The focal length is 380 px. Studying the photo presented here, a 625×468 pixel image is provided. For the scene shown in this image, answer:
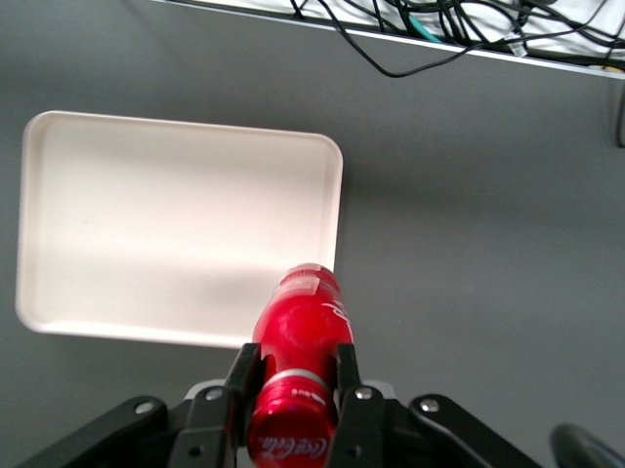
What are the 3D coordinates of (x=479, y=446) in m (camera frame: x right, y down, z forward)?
(0.036, 0.048, 0.084)

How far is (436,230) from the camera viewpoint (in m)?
0.471

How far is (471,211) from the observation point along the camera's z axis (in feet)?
1.545

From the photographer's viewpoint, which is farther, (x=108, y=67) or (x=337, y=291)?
(x=108, y=67)

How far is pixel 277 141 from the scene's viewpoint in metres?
0.462

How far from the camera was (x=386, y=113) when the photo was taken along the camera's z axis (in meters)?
0.463

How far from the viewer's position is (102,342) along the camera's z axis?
1.551ft

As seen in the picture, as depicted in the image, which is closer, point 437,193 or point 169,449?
point 169,449

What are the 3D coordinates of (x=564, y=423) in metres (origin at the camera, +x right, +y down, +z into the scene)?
(0.324, 0.248, 0.487)

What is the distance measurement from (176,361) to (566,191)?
0.540m

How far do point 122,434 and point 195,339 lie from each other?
0.401 meters

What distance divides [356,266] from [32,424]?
46.0cm

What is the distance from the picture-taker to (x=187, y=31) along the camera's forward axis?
1.489ft

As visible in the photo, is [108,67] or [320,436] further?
[108,67]

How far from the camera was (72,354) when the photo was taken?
0.473 m

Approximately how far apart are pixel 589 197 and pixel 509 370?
0.803ft

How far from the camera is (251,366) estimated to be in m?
0.134
